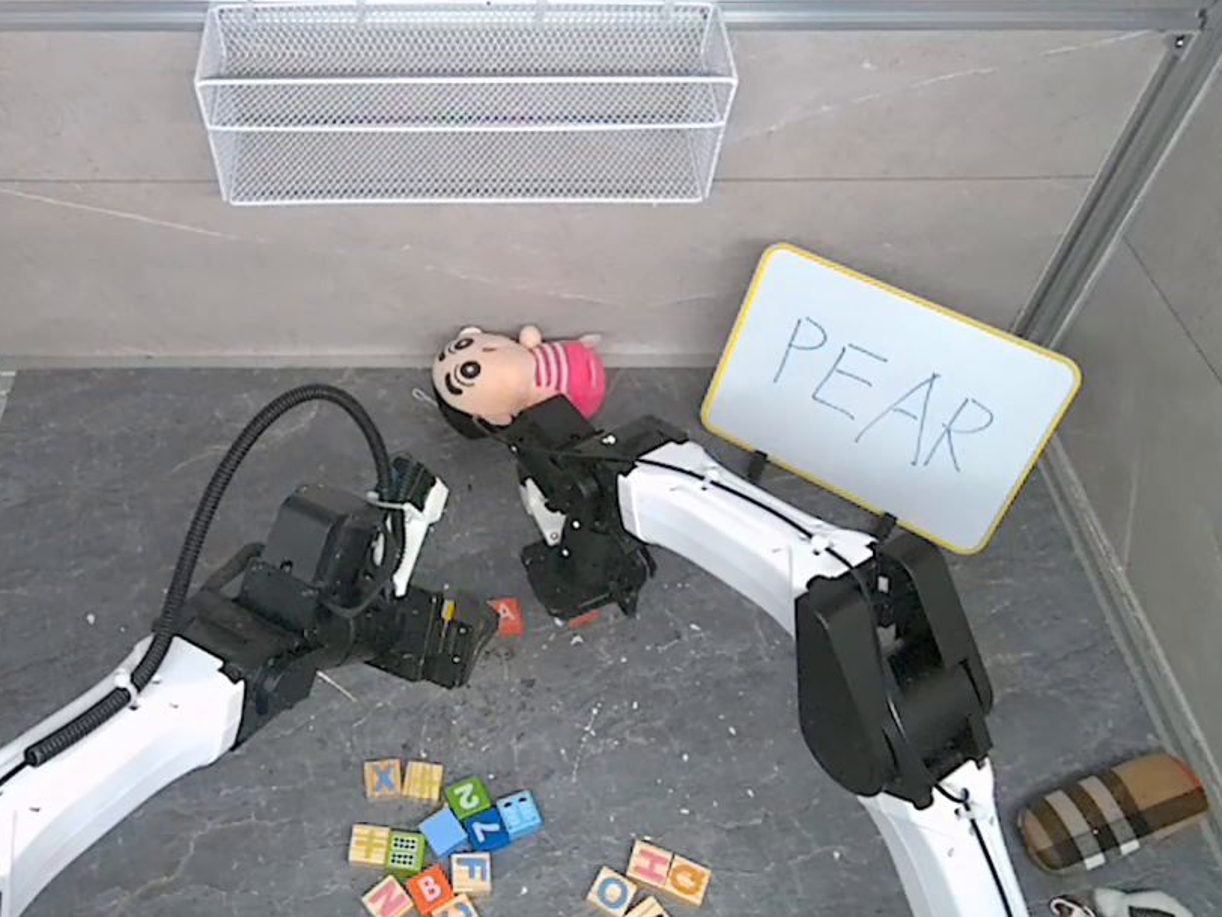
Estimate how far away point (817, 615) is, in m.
0.590
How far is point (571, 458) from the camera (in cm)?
78.9
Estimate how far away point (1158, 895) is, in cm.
84.8
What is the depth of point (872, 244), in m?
1.146
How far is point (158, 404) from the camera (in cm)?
119.3
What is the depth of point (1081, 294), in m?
1.165
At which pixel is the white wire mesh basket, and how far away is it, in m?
(291, 122), 0.955 m
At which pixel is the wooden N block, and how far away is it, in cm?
(390, 901), 84.9 cm
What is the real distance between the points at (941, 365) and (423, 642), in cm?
56.9
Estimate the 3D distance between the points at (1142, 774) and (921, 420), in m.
0.346
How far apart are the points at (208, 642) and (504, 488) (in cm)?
56.1
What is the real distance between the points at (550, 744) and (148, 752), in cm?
48.1
